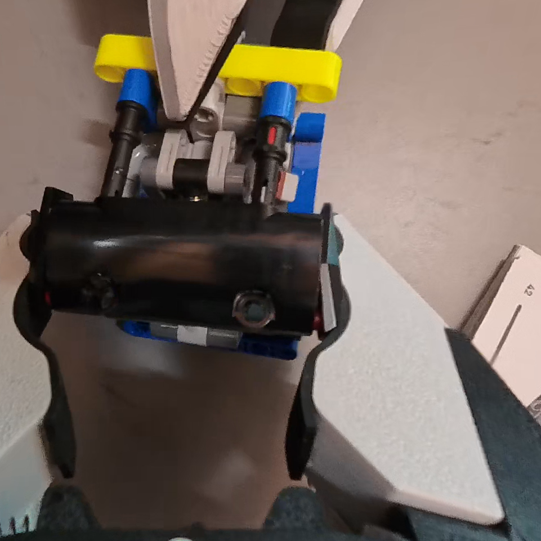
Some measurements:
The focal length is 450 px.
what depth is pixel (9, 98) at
About 147 mm from the camera.
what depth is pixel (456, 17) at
About 166 mm from the camera.
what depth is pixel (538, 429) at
About 80 mm from the camera.
